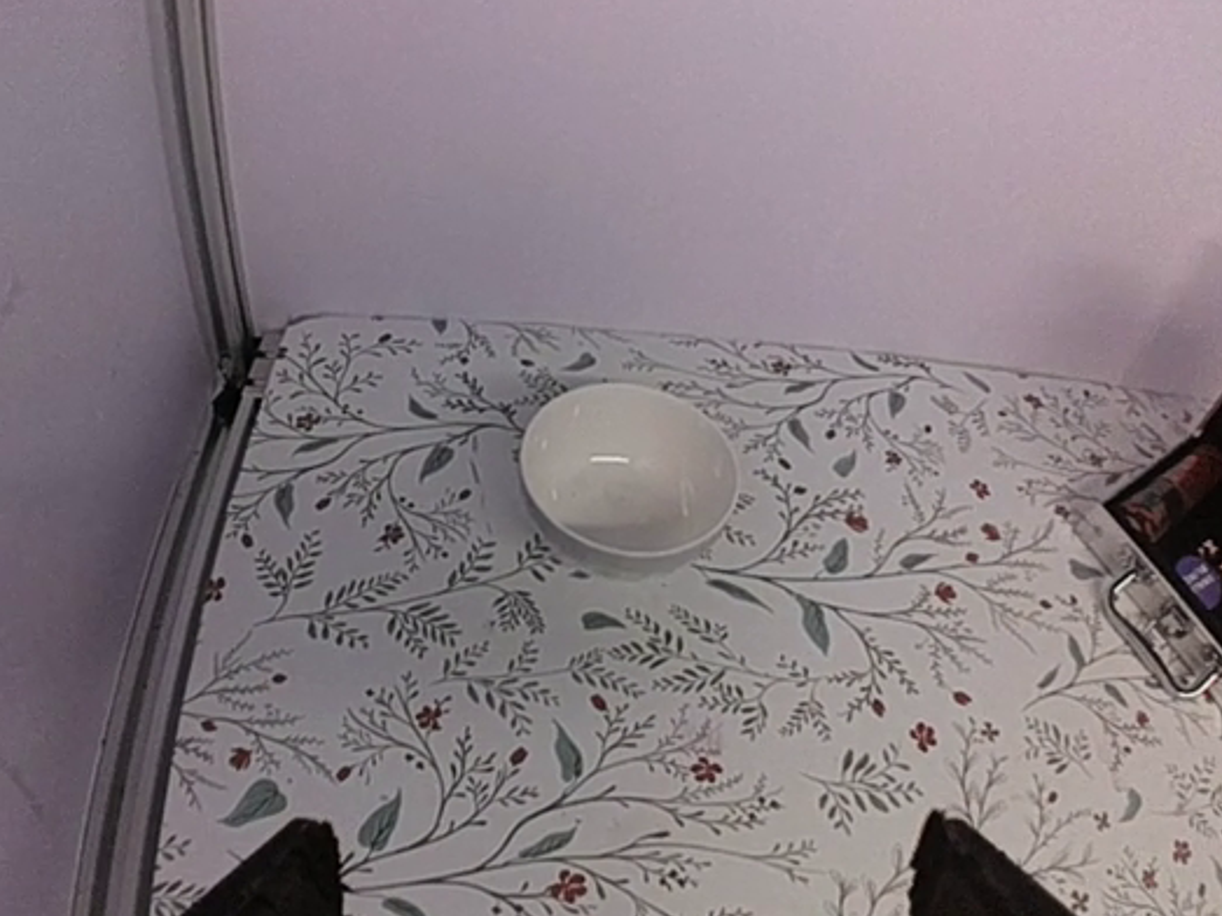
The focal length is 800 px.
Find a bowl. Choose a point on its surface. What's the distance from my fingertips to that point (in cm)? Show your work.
Where the fingertips would meet: at (626, 866), depth ~ 9.4 cm
Bowl: at (627, 468), depth ~ 45.9 cm
Ahead = object depth - fingertip depth = 45.9 - 9.4 = 36.5 cm
Right of the fingertips ~ 0.2 cm
Down from the fingertips ~ -4.9 cm
Total distance = sqrt(ahead**2 + right**2 + down**2) = sqrt(36.5**2 + 0.2**2 + (-4.9)**2) = 36.8 cm
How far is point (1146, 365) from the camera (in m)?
0.650
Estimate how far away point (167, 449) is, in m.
0.467
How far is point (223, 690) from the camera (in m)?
0.356
